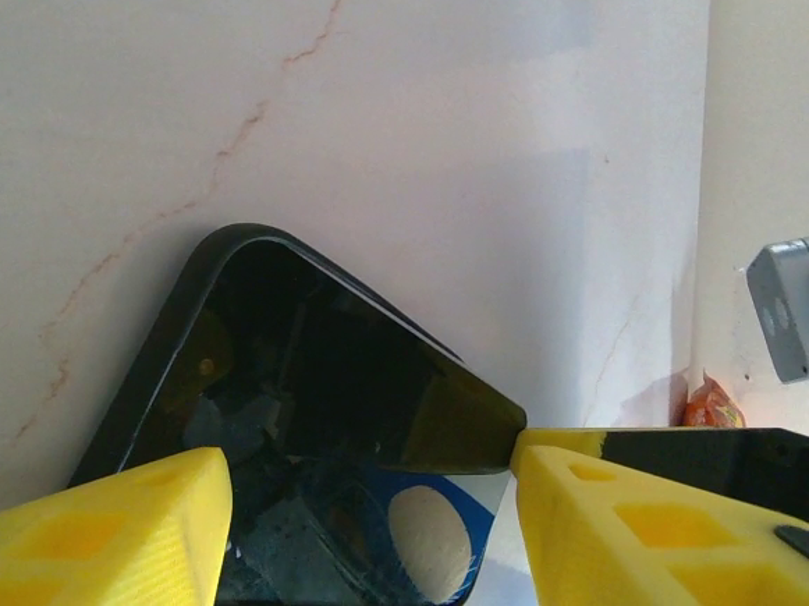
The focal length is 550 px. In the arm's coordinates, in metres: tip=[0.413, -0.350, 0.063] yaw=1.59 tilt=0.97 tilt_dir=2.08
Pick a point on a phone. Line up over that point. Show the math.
Phone: at (340, 411)
Going straight down, the gripper lands at: (274, 443)
Error right in the picture ≈ 0.019 m
Error up in the picture ≈ 0.002 m
Picture right, in the arm's axes = (cos(yaw), sin(yaw)) = (cos(1.59), sin(1.59)) = (-0.019, 1.000)
Picture up, in the arm's axes = (-sin(yaw), cos(yaw)) = (-1.000, -0.019)
Move = error right × picture right + error up × picture up = 0.019 × (-0.019, 1.000) + 0.002 × (-1.000, -0.019) = (-0.002, 0.019) m
Target = tip + move = (0.413, -0.350) + (-0.002, 0.019) = (0.411, -0.331) m
Distance to move = √((-0.002)² + 0.019²) = 0.019 m
Lined up before the move (within 0.02 m)? 0.019 < 0.02, so yes
